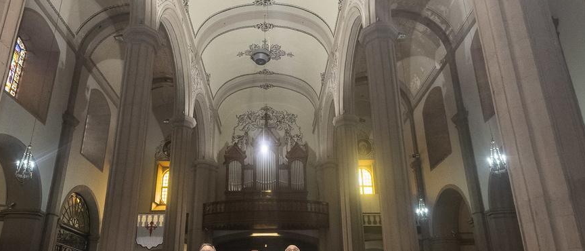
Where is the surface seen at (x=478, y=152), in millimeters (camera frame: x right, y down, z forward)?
(4673, 717, 11783)

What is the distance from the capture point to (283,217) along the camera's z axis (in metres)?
14.4

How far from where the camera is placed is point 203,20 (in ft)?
44.4

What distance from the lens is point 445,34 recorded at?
1282 cm

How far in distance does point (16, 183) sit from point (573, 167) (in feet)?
35.4

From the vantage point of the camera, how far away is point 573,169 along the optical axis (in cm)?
396

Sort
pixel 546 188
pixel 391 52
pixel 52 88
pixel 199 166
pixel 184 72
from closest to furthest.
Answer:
1. pixel 546 188
2. pixel 391 52
3. pixel 52 88
4. pixel 184 72
5. pixel 199 166

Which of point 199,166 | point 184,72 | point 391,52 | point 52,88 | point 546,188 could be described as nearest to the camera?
point 546,188

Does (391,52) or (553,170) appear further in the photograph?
(391,52)

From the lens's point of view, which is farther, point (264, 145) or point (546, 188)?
point (264, 145)

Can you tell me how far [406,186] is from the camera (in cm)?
733

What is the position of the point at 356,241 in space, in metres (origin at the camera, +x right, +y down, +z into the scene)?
(1.65, 3.04, 11.70)

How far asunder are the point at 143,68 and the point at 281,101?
1155 cm

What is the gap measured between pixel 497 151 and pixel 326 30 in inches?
265

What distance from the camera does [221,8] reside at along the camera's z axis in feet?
44.3

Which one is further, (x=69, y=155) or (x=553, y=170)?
(x=69, y=155)

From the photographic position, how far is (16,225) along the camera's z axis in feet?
32.1

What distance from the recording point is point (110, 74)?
1362cm

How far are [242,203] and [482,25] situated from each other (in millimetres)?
11062

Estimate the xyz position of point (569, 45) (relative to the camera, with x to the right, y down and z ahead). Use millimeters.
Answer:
(4829, -1380, 8422)

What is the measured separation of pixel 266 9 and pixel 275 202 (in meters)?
6.15

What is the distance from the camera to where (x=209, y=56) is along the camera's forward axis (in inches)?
612

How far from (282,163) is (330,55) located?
5246 mm
